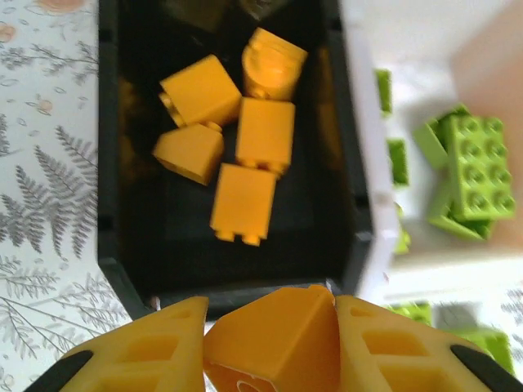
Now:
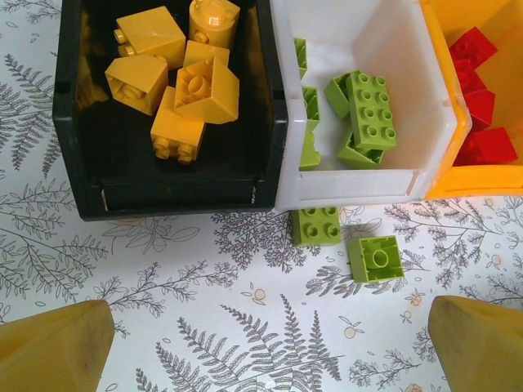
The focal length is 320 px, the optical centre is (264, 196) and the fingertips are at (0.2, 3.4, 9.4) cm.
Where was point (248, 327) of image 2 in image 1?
out of view
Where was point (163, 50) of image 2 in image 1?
[215, 113]
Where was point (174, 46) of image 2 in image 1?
[227, 106]
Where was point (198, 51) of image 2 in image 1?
[257, 112]
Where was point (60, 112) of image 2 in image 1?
[104, 253]
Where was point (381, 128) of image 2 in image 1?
[493, 195]
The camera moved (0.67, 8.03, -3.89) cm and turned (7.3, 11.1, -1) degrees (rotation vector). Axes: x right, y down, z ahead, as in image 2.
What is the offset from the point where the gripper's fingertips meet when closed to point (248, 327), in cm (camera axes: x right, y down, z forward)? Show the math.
In image 1: out of view, so can't triangulate
Estimated depth ≈ 21.9 cm
Right of the camera = (x - centre x) × depth / focal length = (248 - 264) × 21.9 / 320 = -1.1 cm
Down from the camera = (y - centre y) × depth / focal length = (327 - 196) × 21.9 / 320 = 9.0 cm
Offset = (right, down, depth) - fingertips = (-1.1, 9.0, 21.9) - (0.2, 3.4, 9.4) = (-1.3, 5.6, 12.5) cm
Between the fingers? no
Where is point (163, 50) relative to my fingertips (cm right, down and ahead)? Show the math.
In image 1: (215, 113)
Lens distortion: small
Without the rotation = (215, 113) rotated by (-7.3, -11.1, 1) degrees = (152, 151)
Disparity in y = 151 - 50 = 101 px
Pixels from centre = 151 - 196 = -45 px
Depth = (focal length × move down - pixels from centre × move ahead) / disparity = (320 × 8.03 - (-45) × (-3.89)) / 101 = (2569.6 - 175.05) / 101 = 2394.55 / 101 = 23.7 cm
Right of the camera ≈ -7.6 cm
Down from the camera ≈ -11.0 cm
Offset = (right, down, depth) - fingertips = (-7.6, -11.0, 23.7) - (0.2, 3.4, 9.4) = (-7.8, -14.4, 14.3) cm
Between the fingers? no
